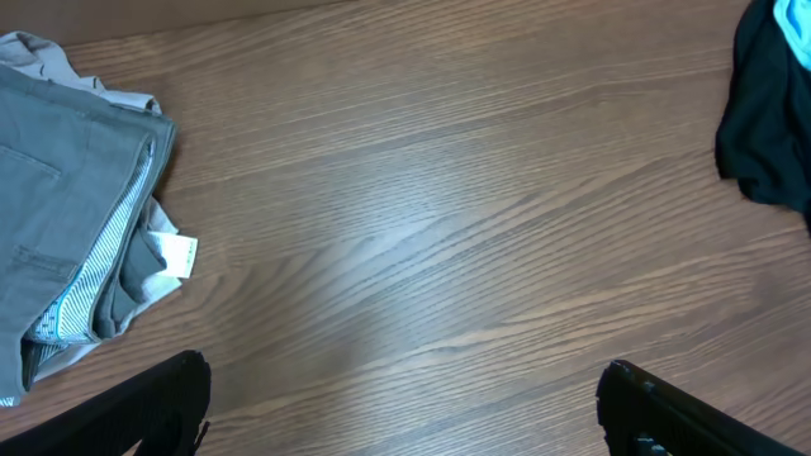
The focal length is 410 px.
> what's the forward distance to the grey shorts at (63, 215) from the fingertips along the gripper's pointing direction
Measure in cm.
20.4cm
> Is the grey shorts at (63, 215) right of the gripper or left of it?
Left
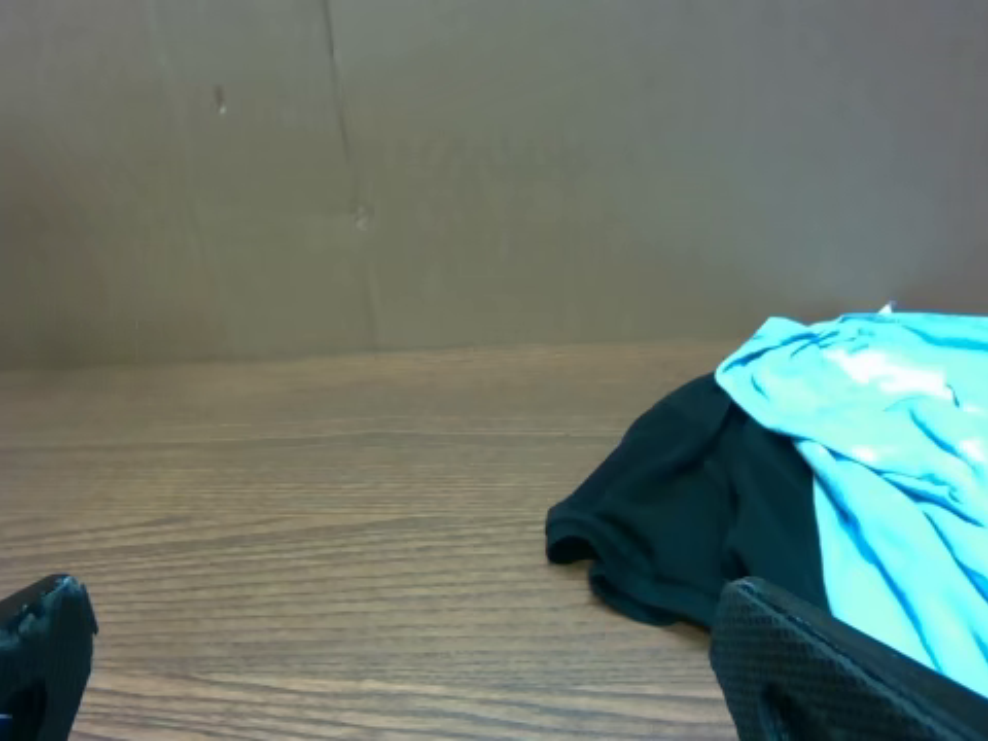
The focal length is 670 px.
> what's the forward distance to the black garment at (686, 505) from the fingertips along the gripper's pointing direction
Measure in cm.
23.2cm
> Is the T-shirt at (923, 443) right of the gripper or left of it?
Right
